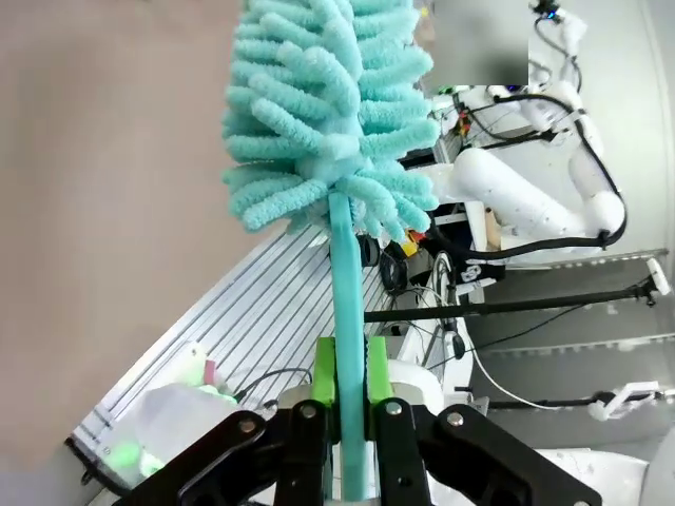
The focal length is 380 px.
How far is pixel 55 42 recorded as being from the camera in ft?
0.848

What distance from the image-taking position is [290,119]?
0.114m

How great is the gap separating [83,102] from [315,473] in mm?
407

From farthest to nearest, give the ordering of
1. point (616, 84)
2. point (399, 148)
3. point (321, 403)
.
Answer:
point (616, 84), point (399, 148), point (321, 403)

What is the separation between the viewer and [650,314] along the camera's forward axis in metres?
2.860

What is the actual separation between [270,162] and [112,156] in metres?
0.306

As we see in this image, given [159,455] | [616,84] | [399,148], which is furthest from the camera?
[616,84]

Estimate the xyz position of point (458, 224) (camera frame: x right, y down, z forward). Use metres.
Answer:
(0.710, -0.290, 2.306)

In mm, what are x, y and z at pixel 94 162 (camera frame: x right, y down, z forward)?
(-252, -108, 316)

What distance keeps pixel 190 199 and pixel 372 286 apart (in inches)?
29.57

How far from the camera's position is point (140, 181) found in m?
0.364

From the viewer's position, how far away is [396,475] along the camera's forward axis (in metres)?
0.077

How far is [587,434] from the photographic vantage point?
235.1 centimetres

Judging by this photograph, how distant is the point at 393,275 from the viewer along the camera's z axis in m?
1.205

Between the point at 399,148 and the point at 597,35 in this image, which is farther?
the point at 597,35

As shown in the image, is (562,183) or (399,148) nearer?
(399,148)

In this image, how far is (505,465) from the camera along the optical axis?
7.6cm

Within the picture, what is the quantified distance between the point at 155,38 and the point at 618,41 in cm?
385.3

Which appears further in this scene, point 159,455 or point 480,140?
point 480,140

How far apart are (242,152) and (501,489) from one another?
5.07 inches

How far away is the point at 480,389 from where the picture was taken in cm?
316.4

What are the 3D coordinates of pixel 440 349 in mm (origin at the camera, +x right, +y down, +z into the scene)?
(322, 268, 1242)

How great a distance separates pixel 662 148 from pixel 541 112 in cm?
319.0
